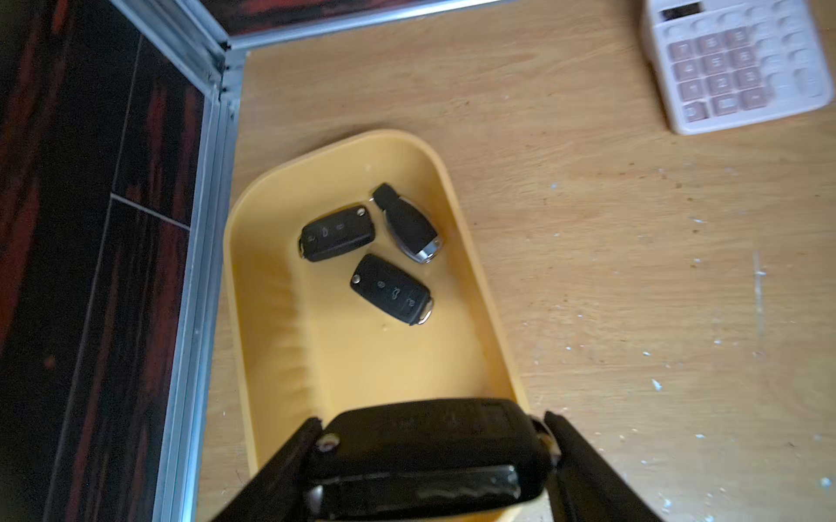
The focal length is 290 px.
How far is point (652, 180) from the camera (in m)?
0.248
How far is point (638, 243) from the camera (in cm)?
23.8
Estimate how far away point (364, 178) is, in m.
0.251
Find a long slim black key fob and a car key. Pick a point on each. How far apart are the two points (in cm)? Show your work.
Long slim black key fob: at (419, 242), depth ≈ 24.3 cm
Car key: at (387, 287), depth ≈ 23.6 cm
Offset in the image plane ≈ 4.3 cm
Depth offset = 24.3 - 23.6 = 0.7 cm
Total distance = √(offset in the image plane² + depth offset²) = √(4.3² + 0.7²) = 4.4 cm
